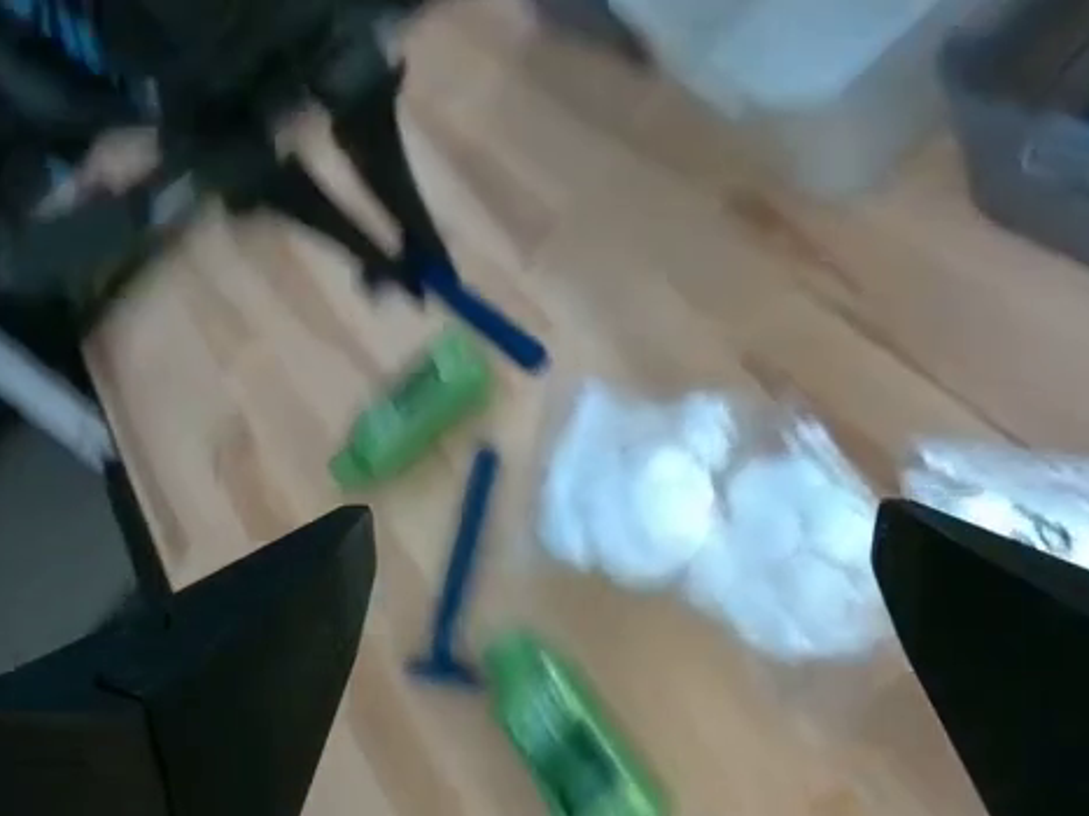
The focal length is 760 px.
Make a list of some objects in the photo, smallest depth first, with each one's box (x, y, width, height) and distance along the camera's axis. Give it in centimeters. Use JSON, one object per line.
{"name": "white plastic bin", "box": [611, 0, 368, 201], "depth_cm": 27.2}
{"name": "clear plastic bag", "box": [536, 380, 352, 282], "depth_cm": 29.4}
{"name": "green bottle", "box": [331, 329, 163, 161], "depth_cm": 37.7}

